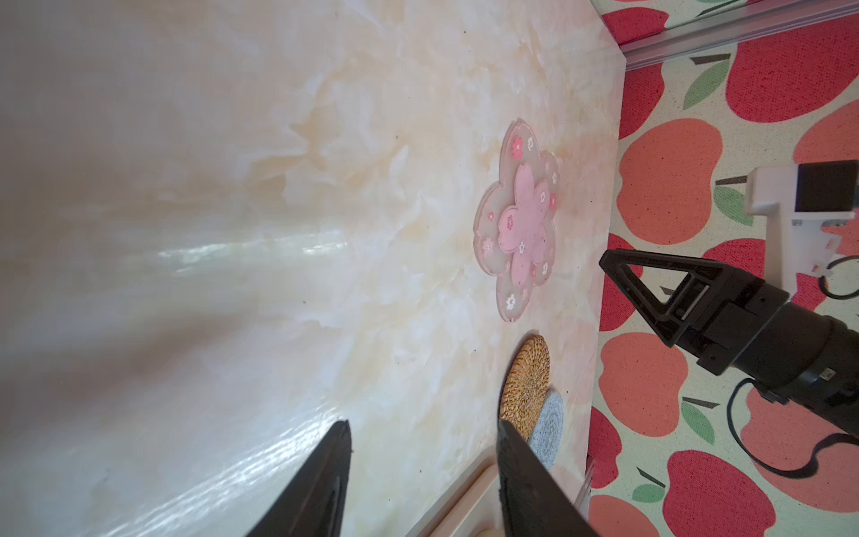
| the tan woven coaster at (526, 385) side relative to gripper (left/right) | Right |
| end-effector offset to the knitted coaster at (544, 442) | 150 mm right, then 257 mm down, then 170 mm forward |
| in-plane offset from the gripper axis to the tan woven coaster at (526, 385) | 108 mm right, then 152 mm down |
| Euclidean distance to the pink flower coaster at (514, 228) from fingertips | 194 mm |
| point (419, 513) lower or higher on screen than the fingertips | Lower |
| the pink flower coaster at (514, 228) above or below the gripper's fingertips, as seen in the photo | Above |
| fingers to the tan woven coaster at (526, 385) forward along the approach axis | 157 mm |
